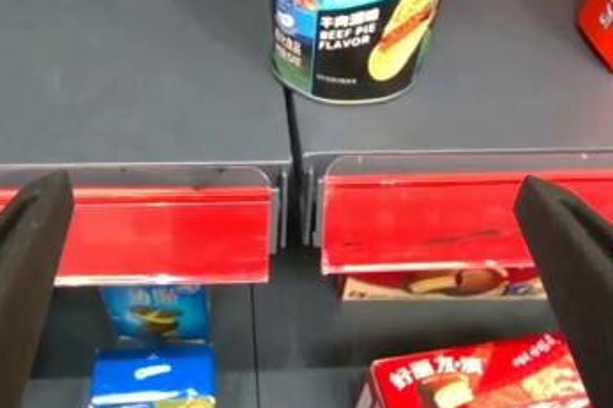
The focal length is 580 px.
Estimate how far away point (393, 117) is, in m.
0.23
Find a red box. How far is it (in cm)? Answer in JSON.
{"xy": [449, 401], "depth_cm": 45.5}
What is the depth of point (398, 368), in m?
0.47
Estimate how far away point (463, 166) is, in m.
0.22
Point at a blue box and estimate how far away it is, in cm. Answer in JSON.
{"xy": [151, 384], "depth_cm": 43.7}
